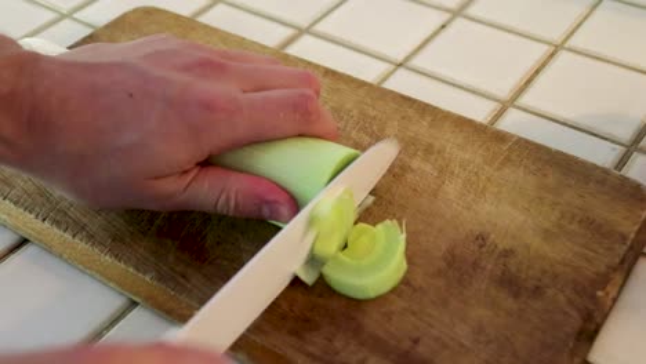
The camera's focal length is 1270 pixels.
**Need depth of the knife from the camera.**
673mm

**Need depth of the leek at (x=291, y=163) from the camera.**
714mm

**Need depth of the spot at pixel (x=391, y=192) from the camera.**
761mm

**Need depth of the spot at pixel (x=554, y=88) from the camera.**
861mm

**Need depth of the spot at pixel (x=291, y=14) from the camera.**
947mm

